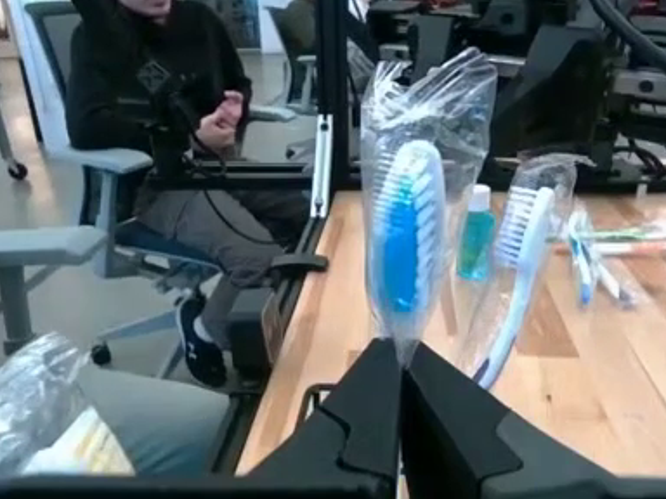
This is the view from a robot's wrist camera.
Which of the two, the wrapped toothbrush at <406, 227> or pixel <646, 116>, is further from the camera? Pixel <646, 116>.
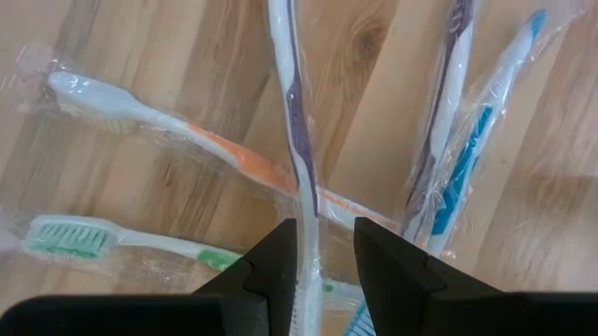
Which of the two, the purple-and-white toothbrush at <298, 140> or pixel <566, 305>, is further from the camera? The purple-and-white toothbrush at <298, 140>.
